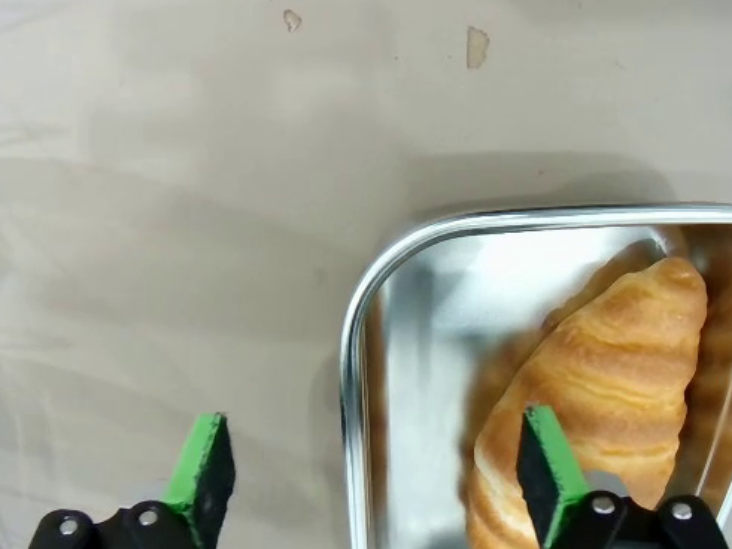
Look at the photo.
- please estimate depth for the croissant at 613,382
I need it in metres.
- ~0.148 m
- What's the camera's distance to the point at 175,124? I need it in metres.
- ~0.152 m
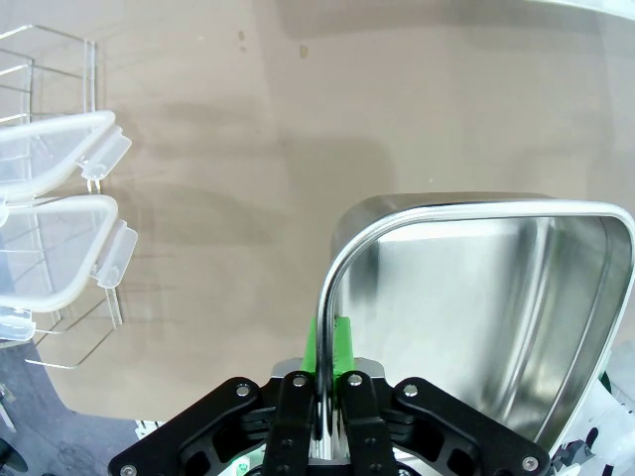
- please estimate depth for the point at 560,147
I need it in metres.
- ~0.338 m
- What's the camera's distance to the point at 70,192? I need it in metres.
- ~0.307 m
